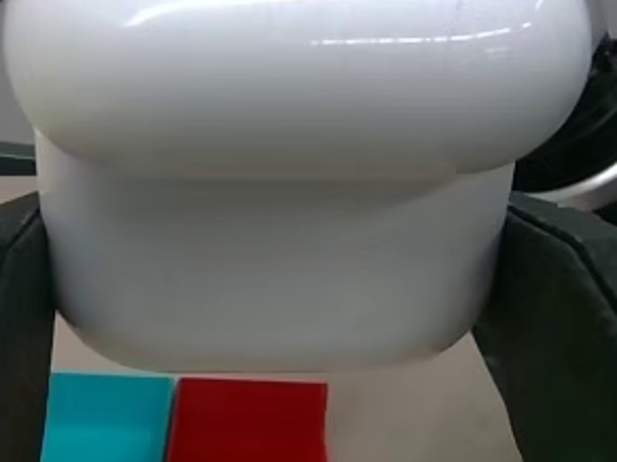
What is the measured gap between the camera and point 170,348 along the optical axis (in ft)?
0.30

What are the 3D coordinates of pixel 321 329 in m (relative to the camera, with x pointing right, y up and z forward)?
(0.001, -0.011, 0.092)

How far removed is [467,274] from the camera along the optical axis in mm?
91

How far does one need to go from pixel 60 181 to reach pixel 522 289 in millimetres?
48

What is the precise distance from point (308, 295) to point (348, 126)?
24 millimetres

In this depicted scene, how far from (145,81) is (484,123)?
0.03 meters

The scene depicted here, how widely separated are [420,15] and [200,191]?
0.03 m

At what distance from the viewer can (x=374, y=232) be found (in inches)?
3.40

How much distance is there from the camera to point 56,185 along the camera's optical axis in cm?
8.1

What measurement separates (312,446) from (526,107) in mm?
333

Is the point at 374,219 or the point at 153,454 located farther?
the point at 153,454

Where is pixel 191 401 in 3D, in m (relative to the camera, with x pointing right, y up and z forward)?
(-0.054, -0.078, 0.385)

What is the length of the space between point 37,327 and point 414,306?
0.04m

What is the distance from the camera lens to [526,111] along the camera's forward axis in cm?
7.4

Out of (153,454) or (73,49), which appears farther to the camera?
(153,454)

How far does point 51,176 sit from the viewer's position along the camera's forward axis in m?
0.08

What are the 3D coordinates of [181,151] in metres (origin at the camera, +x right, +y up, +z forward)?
(-0.011, 0.007, 0.073)

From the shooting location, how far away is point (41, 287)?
0.09 m

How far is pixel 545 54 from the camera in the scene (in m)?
0.07

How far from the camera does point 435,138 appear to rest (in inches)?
2.93

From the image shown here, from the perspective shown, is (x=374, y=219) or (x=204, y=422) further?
(x=204, y=422)
